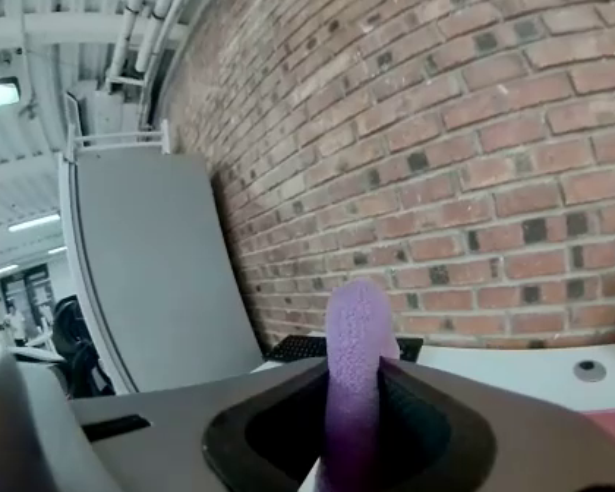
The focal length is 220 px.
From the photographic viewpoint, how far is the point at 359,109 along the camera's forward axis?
0.437 meters

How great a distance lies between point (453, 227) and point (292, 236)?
1.530 feet

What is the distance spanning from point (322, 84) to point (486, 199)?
469mm

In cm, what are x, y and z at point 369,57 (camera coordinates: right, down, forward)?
(11.6, -41.7, 38.7)

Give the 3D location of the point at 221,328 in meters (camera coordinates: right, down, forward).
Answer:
(-0.336, 0.312, 0.824)

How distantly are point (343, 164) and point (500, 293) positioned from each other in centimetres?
44.0

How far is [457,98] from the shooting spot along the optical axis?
0.961ft

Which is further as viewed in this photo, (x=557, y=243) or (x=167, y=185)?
(x=167, y=185)

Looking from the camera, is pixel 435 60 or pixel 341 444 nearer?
pixel 341 444

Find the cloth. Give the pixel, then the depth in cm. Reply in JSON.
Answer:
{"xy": [353, 363], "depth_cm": 8.5}

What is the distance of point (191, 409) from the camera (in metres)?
0.052

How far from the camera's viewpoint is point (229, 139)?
33.58 inches

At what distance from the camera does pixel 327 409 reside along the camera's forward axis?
87 millimetres

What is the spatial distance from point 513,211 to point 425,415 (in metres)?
0.393

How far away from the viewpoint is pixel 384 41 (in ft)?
1.155

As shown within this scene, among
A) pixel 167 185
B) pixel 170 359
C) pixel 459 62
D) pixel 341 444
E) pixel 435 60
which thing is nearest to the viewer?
pixel 341 444

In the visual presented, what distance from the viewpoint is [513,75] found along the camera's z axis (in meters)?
0.211

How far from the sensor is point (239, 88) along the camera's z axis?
741 millimetres
